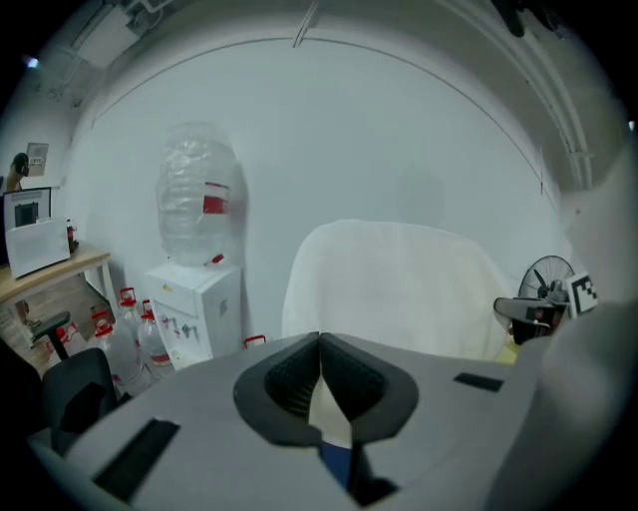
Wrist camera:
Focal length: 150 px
**Question:** In three-dimensional space, how far apart are the spot at pixel (232, 330) and the spot at pixel (227, 322)? [millimeters] A rough figure will do. Tell me briefly.
**Answer:** 86 millimetres or so.

**Question:** Depth of the spot at pixel (281, 272) from the viewer? [millimeters] A rough figure will do. Tell me briefly.
**Answer:** It's roughly 697 millimetres from the lens.

**Question:** How much further away from here is the spot at pixel (232, 330) than the spot at pixel (275, 141)? [millimeters] A rough figure will do. Tell me briefly.
**Answer:** About 101 millimetres further away.

**Question:** what is distance of the spot at pixel (217, 277) to the camera
[millimeters] A rough figure will do. Tell me briefly.
**Answer:** Approximately 504 millimetres.

**Question:** Estimate depth: the spot at pixel (219, 177). [millimeters] A rough figure will do. Tell me briefly.
**Answer:** That's 438 millimetres.

**Question:** How far from the camera would you say the spot at pixel (227, 322) is? [millimeters] A rough figure will do. Tell me briefly.
**Answer:** 599 millimetres from the camera.

